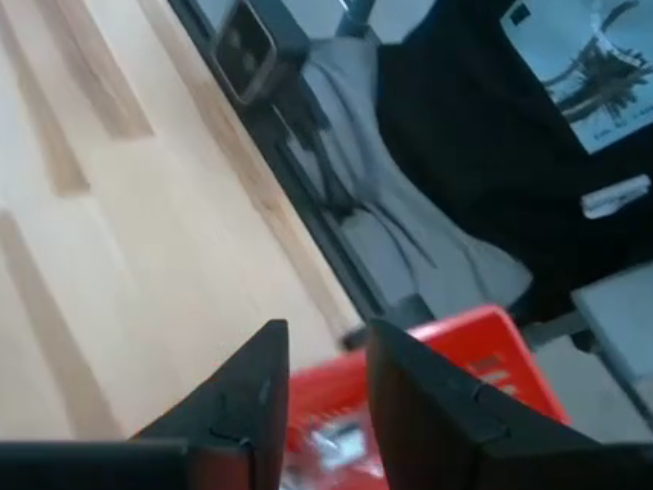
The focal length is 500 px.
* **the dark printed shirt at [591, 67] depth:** 56.5 cm
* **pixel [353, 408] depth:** 19.0 cm
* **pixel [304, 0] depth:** 197.1 cm
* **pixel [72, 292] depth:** 19.3 cm
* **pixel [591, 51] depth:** 56.4 cm
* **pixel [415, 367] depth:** 8.1 cm
